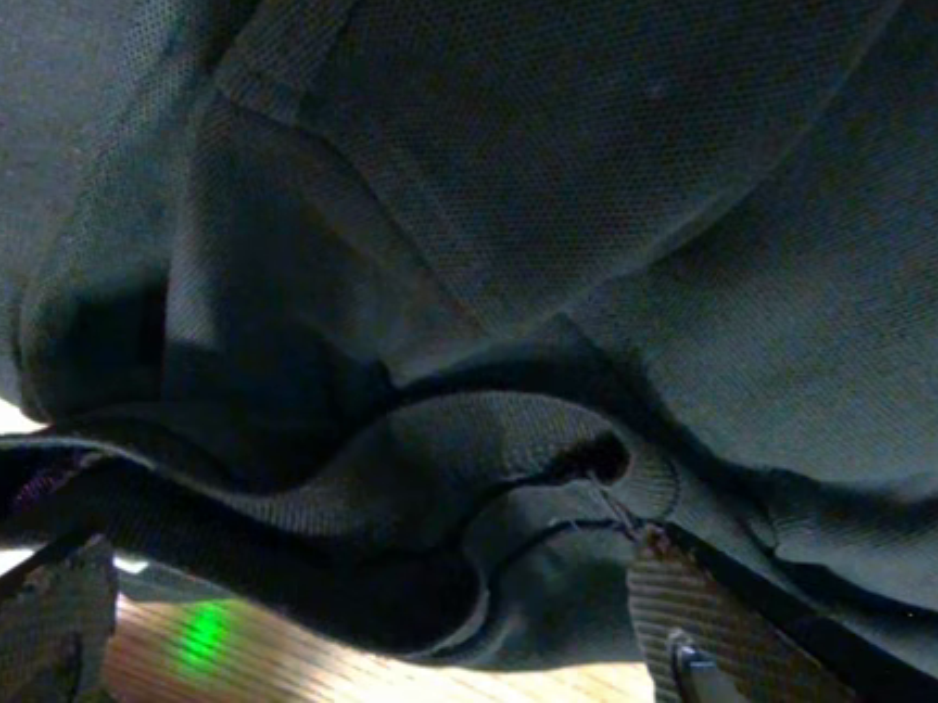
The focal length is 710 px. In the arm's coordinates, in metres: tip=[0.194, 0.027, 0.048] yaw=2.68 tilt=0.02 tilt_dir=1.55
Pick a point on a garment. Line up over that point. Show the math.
Garment: pixel (478, 244)
Where the gripper would land: (367, 339)
Error right in the picture ≈ 0.015 m
Error up in the picture ≈ 0.037 m
Picture right, in the arm's axes = (cos(yaw), sin(yaw)) = (cos(2.68), sin(2.68)) = (-0.895, 0.445)
Picture up, in the arm's axes = (-sin(yaw), cos(yaw)) = (-0.445, -0.895)
Move = error right · picture right + error up · picture up = 0.015 · (-0.895, 0.445) + 0.037 · (-0.445, -0.895) = (-0.030, -0.026) m
Target = tip + move = (0.194, 0.027) + (-0.030, -0.026) = (0.164, 0.001) m
Distance to move = √((-0.030)² + (-0.026)²) = 0.040 m
Lined up to begin with (within 0.02 m)? 0.040 ≥ 0.02, so no
